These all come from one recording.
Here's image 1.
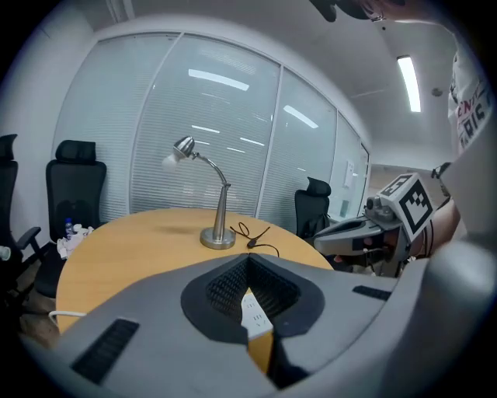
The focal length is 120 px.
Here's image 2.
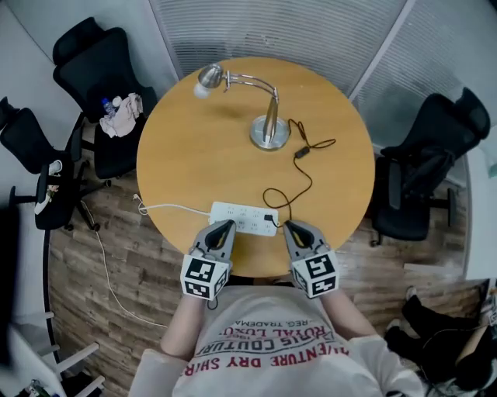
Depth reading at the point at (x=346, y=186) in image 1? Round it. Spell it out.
One hundred seventy-one centimetres
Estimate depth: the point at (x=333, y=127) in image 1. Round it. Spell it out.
One hundred thirty-one centimetres
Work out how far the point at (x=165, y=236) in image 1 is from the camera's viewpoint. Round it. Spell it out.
Forty centimetres
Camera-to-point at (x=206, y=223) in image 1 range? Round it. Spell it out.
Sixty-three centimetres
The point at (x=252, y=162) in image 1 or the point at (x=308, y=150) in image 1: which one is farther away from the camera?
The point at (x=308, y=150) in image 1
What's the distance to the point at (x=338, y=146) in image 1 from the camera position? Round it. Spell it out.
One hundred forty-three centimetres
